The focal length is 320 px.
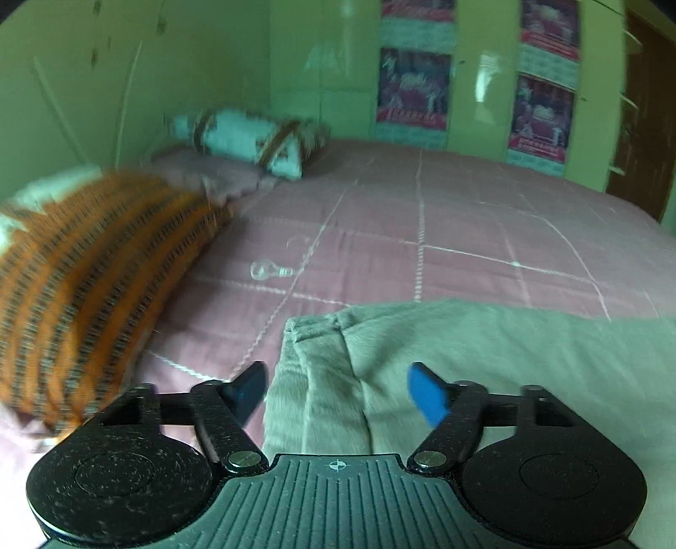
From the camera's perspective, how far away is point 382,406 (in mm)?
229

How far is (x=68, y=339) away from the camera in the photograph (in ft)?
0.639

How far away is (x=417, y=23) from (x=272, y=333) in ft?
5.760

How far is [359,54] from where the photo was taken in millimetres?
1354

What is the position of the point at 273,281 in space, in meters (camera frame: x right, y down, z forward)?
(-0.076, -0.013, 0.384)

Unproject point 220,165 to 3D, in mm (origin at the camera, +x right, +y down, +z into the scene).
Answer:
(-265, -288, 655)

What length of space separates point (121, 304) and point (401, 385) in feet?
0.859

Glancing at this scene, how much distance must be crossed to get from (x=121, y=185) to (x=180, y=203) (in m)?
0.088

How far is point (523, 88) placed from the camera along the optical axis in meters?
1.252

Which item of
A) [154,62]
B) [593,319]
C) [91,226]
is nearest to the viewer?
[91,226]

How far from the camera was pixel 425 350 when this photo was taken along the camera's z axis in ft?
0.945

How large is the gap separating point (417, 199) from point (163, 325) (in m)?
0.511

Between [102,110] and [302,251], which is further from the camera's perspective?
[102,110]

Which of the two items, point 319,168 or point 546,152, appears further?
point 546,152

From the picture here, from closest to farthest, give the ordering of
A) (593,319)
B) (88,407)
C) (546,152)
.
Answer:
(88,407) → (593,319) → (546,152)

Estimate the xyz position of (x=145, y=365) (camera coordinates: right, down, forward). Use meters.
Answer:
(-0.184, 0.071, 0.264)

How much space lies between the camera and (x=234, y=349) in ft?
0.960

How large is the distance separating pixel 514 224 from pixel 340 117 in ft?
4.534

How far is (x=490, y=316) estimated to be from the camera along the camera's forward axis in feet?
1.101

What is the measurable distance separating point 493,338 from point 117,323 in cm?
37.4

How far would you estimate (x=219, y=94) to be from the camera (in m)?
1.035

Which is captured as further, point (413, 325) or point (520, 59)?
point (520, 59)

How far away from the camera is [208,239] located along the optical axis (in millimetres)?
414
